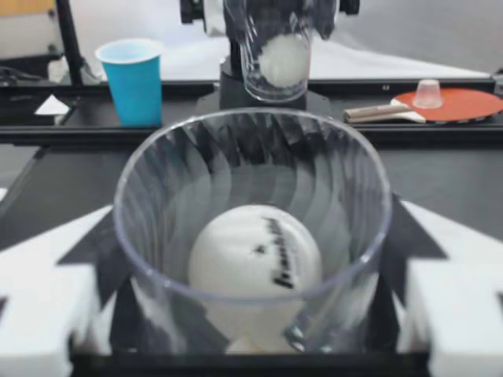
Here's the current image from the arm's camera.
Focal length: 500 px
**Question:** Need to know how long the blue cup is before moving on.
[A] 53 mm [B] 128 mm [C] 199 mm [D] 82 mm
**Answer:** [B] 128 mm

**Question:** What's the minimum gripper opening that fits around the blue cup?
[A] 165 mm [B] 48 mm [C] 73 mm [D] 109 mm
**Answer:** [C] 73 mm

**Question:** Please tell me the depth of the blue cup as seen from the camera.
[A] 1141 mm [B] 671 mm
**Answer:** [B] 671 mm

